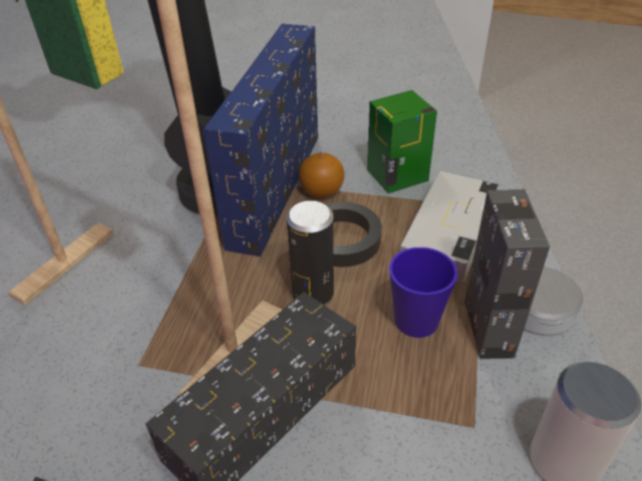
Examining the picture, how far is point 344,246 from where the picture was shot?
2.678 feet

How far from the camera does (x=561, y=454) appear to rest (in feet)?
1.85

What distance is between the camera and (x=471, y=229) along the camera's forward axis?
81.5cm

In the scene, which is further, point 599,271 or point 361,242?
point 599,271

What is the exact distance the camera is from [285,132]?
0.85 m

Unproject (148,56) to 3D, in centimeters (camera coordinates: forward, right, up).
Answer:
(129.7, -36.6, 39.2)

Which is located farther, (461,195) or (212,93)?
(461,195)

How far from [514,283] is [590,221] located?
1.38 meters

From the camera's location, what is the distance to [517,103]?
2366 millimetres

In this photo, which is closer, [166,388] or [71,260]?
[166,388]

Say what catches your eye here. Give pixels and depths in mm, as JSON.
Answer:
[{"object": "can", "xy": [311, 251], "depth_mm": 699}, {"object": "box", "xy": [400, 140], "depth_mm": 876}]

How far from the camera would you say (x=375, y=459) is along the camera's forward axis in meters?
0.62

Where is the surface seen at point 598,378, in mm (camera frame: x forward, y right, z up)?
(545, 238, -119)

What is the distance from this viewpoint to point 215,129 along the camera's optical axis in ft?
2.34

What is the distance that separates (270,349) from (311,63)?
48.1 centimetres

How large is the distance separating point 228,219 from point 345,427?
310 mm

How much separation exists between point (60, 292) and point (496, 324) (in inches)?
21.46

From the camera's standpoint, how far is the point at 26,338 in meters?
0.74
